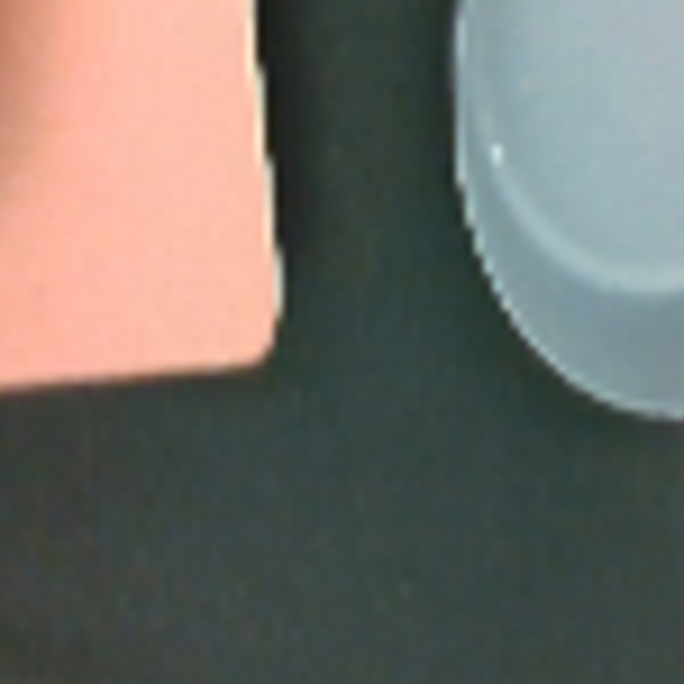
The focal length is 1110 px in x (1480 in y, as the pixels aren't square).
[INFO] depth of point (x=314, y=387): 31.8 centimeters
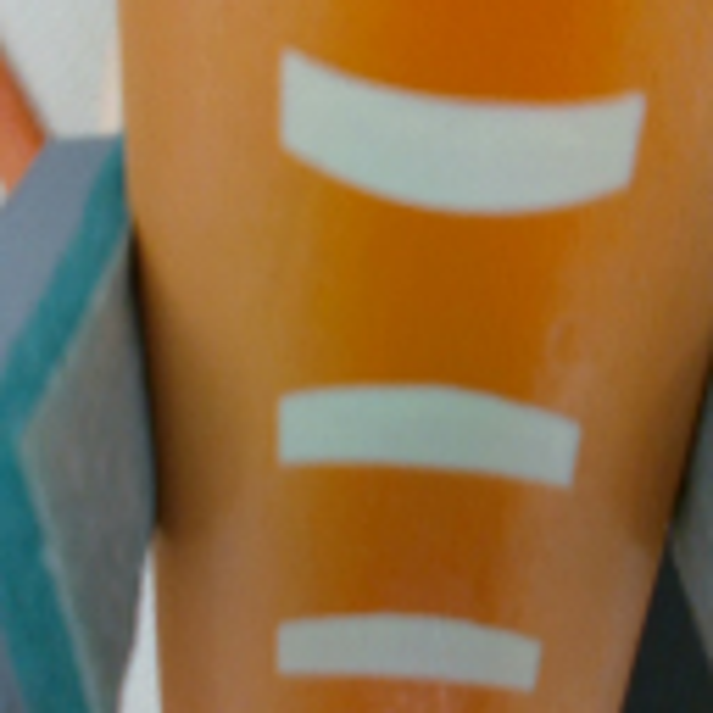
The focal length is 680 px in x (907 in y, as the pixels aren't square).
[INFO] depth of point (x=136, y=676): 29.8 centimeters
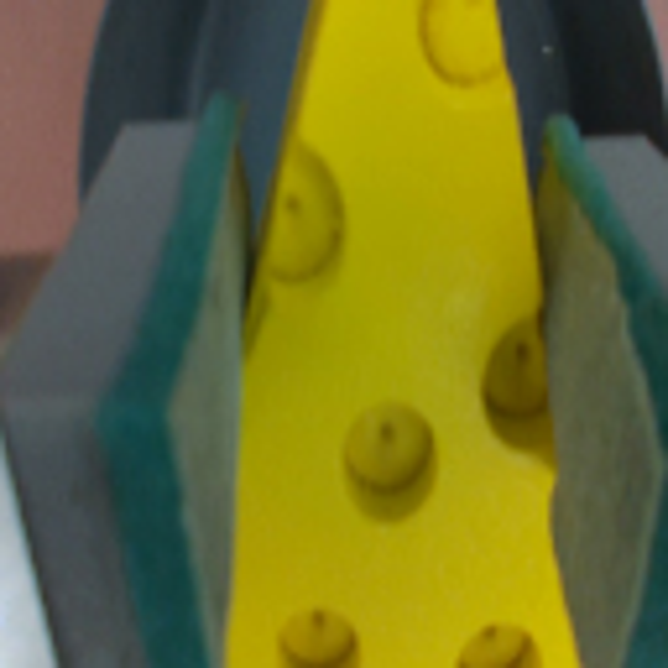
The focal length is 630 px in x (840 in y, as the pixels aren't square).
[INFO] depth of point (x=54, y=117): 21.1 centimeters
